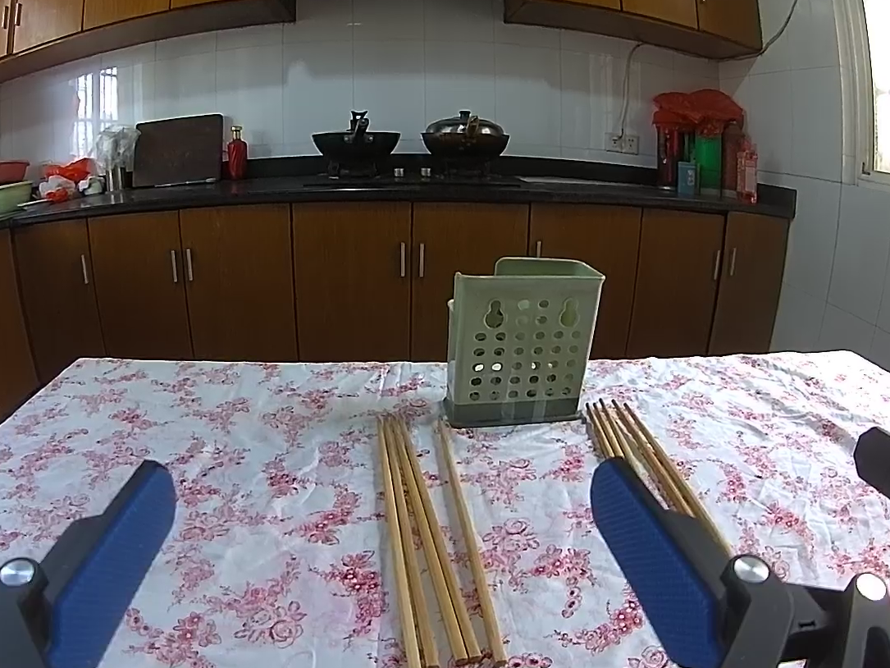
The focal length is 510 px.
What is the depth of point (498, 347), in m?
0.412
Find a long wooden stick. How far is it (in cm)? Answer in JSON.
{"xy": [390, 492], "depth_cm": 33.7}
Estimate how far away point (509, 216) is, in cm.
147.7
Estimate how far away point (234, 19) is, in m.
1.624
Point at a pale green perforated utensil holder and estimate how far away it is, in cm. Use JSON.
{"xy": [522, 322], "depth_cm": 40.2}
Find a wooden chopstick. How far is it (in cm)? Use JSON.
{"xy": [445, 433], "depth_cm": 41.4}
